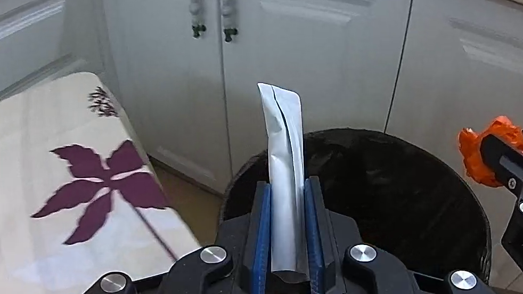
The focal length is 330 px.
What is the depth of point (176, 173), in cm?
99.0
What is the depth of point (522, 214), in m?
0.090
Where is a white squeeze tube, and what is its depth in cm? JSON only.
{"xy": [283, 163], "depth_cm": 13.0}
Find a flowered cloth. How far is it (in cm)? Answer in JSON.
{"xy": [16, 179], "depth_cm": 20.9}
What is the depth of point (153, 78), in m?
0.782
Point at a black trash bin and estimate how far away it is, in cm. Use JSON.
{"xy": [416, 195], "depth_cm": 37.9}
